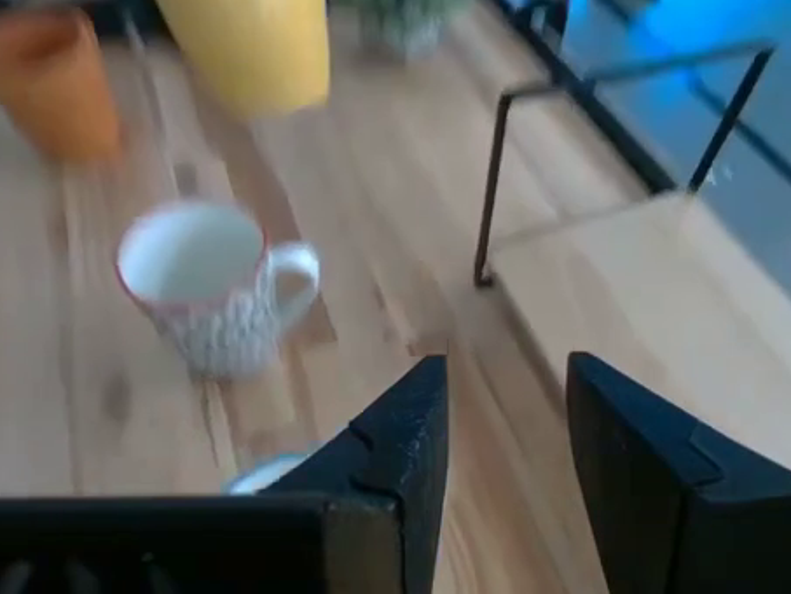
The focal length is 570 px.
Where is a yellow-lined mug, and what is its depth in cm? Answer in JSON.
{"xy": [243, 11], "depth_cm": 28.2}
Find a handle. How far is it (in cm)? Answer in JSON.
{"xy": [294, 259], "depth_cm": 34.5}
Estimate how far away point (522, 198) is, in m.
0.525
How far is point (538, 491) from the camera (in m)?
0.368
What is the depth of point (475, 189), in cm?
52.7
